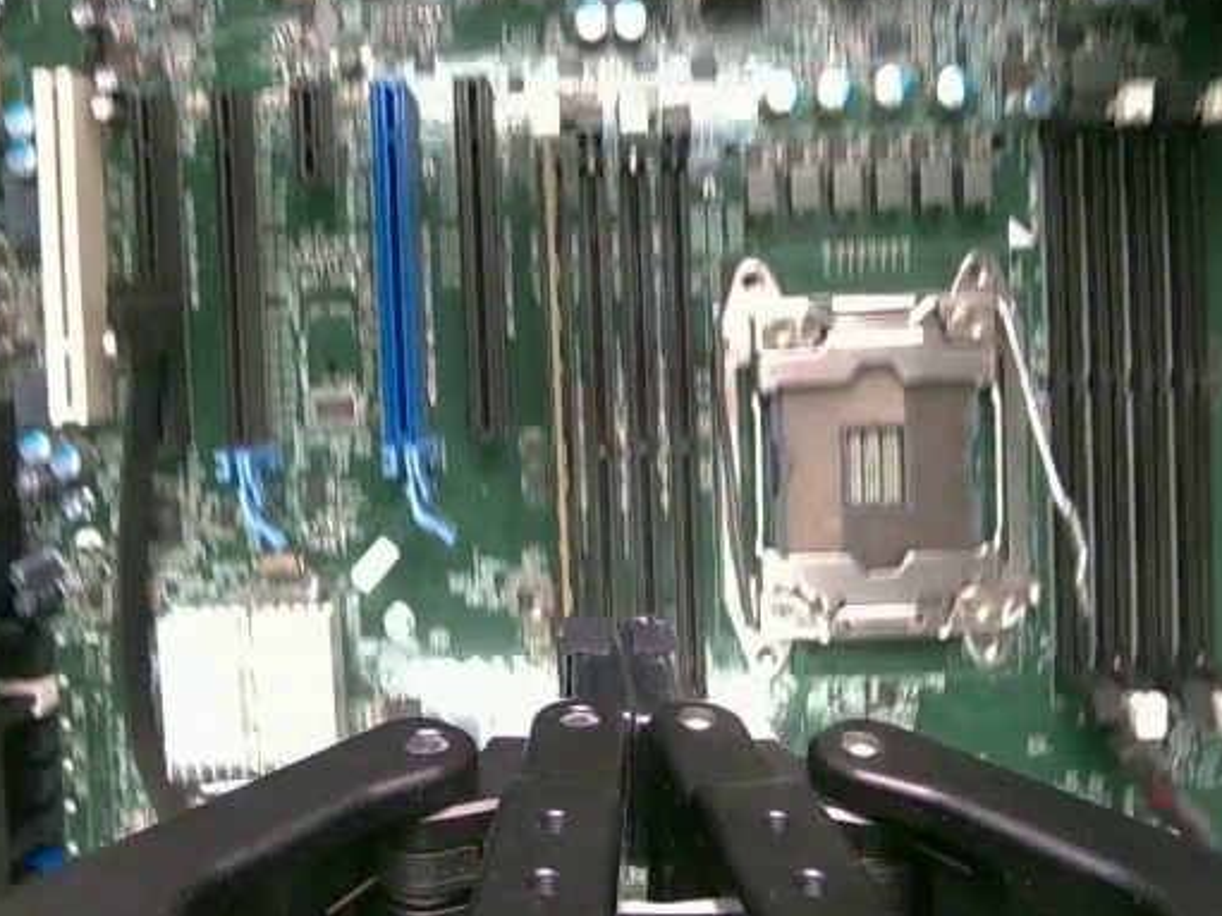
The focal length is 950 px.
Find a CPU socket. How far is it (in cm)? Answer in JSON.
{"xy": [876, 458], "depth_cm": 23.4}
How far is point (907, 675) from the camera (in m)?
0.237
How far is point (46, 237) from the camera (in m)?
0.229
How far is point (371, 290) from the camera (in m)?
0.241
